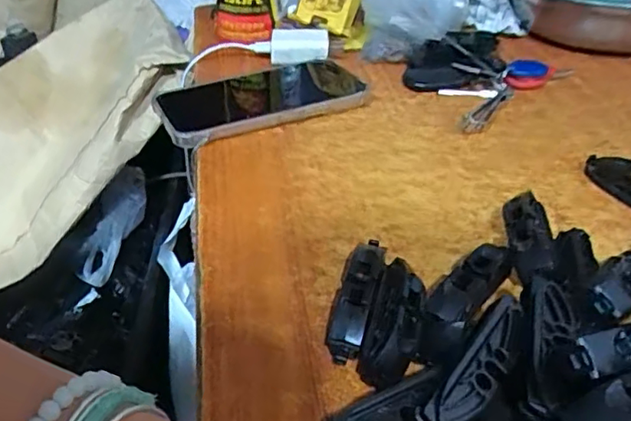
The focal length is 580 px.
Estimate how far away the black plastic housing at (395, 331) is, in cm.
27.7
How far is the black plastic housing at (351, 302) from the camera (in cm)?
29.7
